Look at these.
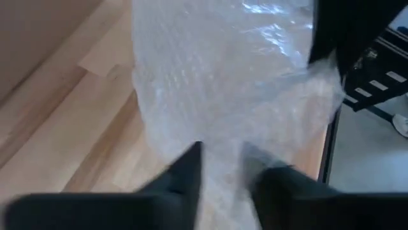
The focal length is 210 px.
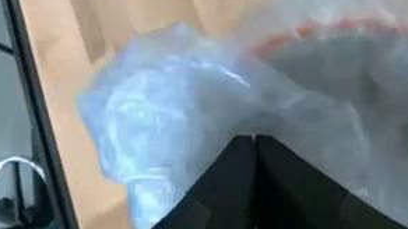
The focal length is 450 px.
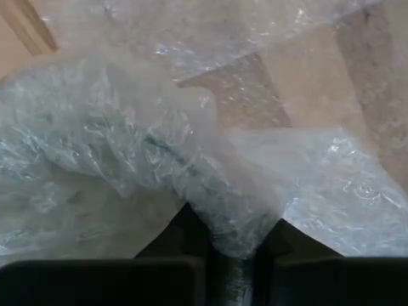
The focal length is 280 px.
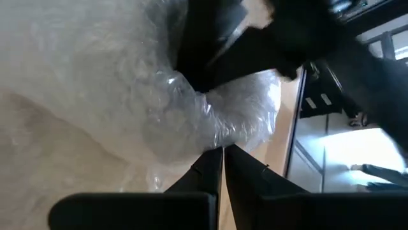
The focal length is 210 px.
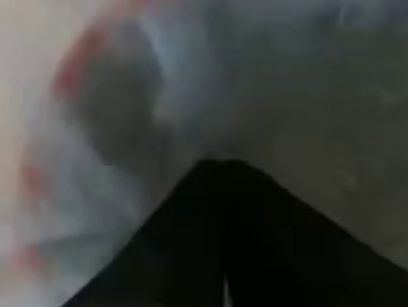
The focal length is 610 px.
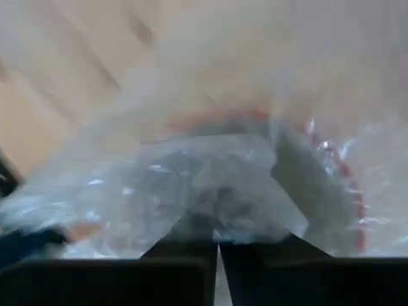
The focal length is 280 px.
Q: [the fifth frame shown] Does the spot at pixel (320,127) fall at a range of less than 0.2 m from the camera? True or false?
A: True.
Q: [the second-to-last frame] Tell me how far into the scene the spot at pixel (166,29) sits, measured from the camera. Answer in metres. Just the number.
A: 0.107
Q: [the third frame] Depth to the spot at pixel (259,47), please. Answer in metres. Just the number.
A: 0.183
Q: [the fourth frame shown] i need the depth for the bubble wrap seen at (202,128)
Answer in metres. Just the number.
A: 0.112
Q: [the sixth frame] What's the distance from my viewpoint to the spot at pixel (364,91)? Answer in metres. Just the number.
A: 0.172
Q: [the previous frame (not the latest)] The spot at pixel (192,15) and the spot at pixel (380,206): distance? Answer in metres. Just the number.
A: 0.049
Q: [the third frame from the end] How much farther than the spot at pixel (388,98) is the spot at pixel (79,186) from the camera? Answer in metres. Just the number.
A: 0.079
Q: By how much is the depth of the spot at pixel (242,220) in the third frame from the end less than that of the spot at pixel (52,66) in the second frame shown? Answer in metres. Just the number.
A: 0.199
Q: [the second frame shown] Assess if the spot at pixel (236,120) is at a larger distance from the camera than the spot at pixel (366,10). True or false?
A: False.
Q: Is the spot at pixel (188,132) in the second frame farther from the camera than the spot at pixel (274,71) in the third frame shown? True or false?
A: False.
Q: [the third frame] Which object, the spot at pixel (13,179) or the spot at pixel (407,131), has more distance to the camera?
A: spot at pixel (407,131)
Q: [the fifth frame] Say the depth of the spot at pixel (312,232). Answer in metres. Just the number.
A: 0.078
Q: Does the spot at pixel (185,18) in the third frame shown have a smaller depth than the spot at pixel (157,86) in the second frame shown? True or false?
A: False.
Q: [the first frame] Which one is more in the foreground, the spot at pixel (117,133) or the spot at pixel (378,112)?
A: spot at pixel (117,133)
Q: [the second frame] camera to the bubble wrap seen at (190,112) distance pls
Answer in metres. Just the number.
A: 0.129
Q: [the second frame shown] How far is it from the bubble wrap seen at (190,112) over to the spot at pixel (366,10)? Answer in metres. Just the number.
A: 0.089
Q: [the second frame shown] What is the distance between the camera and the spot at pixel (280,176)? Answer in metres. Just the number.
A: 0.082
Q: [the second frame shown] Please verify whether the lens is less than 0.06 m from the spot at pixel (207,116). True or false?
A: False.
